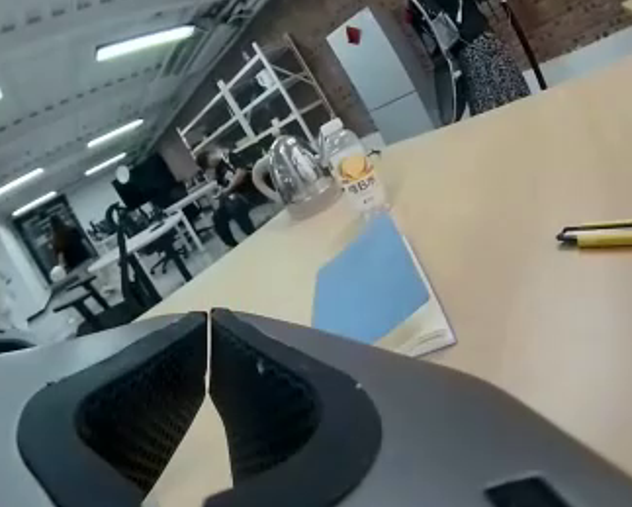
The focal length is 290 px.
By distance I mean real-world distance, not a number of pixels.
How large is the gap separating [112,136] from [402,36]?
4.148 meters

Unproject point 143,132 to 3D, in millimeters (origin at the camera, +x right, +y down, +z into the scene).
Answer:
(-2652, -1863, 3830)

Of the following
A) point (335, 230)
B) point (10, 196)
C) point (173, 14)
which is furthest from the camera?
point (10, 196)

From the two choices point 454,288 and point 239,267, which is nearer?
point 454,288

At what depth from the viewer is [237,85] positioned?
3.275 m

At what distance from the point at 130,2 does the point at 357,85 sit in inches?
88.34

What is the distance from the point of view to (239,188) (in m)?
2.803

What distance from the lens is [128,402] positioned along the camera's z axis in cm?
6.6

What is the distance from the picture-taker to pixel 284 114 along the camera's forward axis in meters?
3.415

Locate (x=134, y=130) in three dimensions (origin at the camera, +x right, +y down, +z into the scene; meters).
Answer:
(-2.762, -1.858, 3.699)

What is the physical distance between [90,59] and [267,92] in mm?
2042

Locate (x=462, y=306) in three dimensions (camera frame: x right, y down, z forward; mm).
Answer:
(147, 56, 314)

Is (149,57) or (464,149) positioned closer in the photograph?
(464,149)

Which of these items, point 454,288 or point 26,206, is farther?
point 26,206

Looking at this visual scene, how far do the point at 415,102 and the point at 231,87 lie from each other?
228.5 centimetres

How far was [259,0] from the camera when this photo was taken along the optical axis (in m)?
2.588

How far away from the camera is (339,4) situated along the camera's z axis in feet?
8.032

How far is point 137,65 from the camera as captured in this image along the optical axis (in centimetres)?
268.6

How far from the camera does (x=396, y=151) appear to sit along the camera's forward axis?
0.894m

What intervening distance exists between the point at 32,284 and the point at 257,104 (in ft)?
13.428

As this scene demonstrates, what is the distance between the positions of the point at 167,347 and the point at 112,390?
0.075ft

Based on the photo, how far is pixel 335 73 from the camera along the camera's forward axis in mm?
3017

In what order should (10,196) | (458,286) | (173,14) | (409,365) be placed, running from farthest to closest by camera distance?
(10,196)
(173,14)
(458,286)
(409,365)
